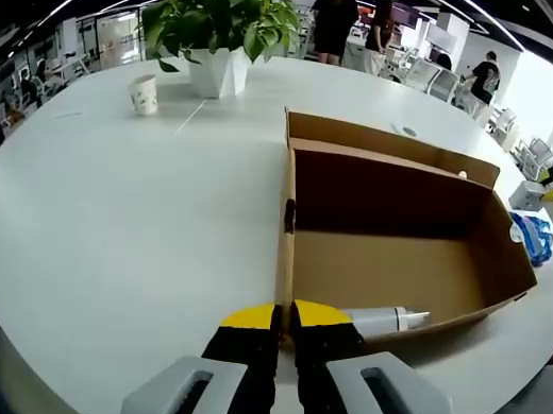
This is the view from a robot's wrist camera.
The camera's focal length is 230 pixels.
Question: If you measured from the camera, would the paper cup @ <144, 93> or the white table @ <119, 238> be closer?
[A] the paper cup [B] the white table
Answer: B

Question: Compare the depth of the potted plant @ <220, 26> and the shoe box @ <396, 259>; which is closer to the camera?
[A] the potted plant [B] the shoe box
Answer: B

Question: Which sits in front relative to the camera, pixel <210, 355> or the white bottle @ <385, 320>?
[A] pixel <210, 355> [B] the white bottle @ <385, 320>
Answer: A

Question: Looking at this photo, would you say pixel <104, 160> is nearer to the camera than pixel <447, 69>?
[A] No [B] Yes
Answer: B

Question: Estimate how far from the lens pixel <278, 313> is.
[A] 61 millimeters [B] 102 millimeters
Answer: B

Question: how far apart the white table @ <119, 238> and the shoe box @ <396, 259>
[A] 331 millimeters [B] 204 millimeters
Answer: A

